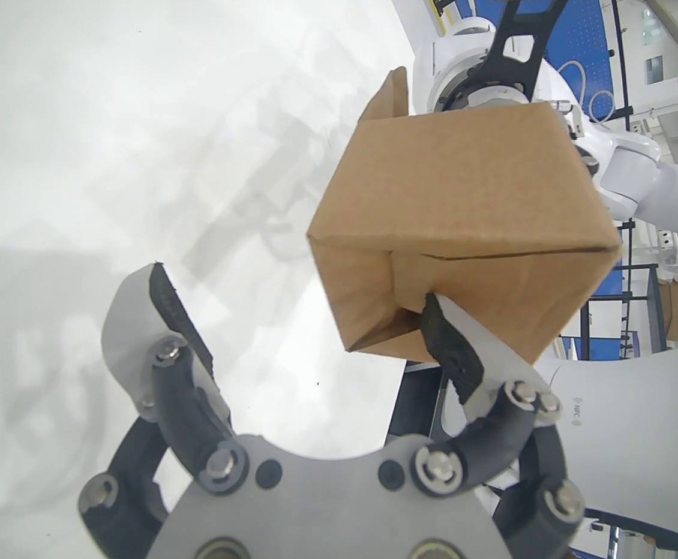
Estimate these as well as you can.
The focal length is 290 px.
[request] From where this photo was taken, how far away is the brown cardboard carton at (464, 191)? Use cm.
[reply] Close to 8.4 centimetres.
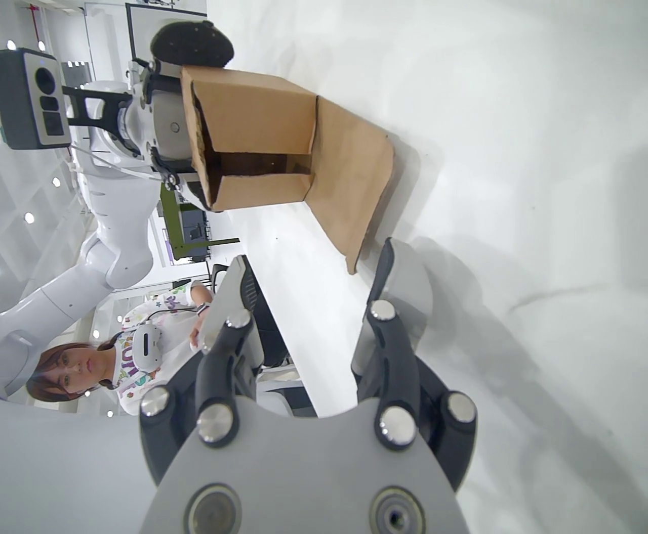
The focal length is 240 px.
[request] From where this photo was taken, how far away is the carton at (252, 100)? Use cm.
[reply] Close to 14.0 centimetres.
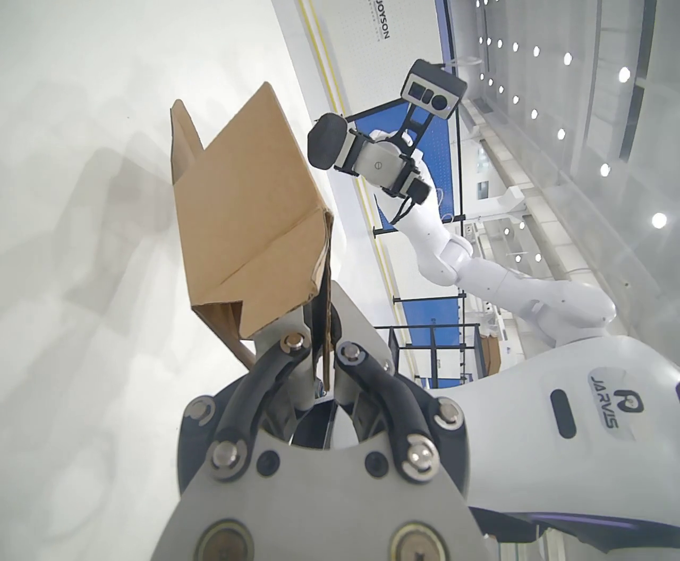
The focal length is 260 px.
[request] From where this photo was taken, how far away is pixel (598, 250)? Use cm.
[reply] Close to 379.0 centimetres.
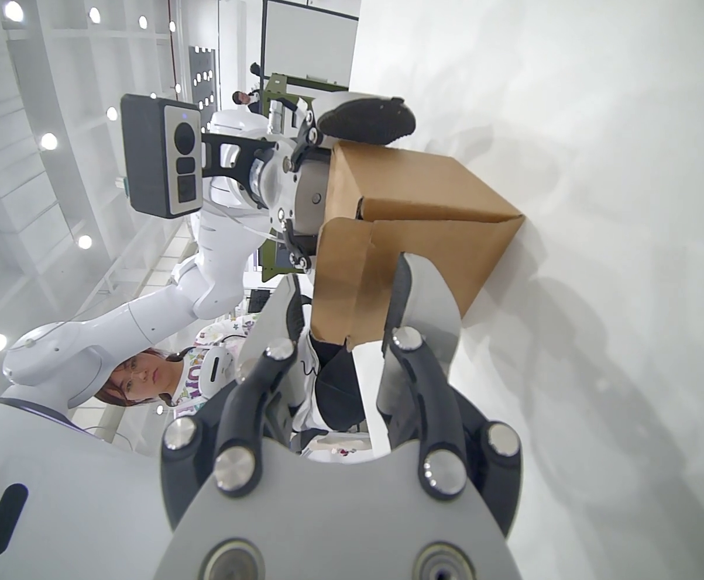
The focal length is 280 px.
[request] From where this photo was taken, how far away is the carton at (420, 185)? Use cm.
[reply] Close to 11.8 centimetres.
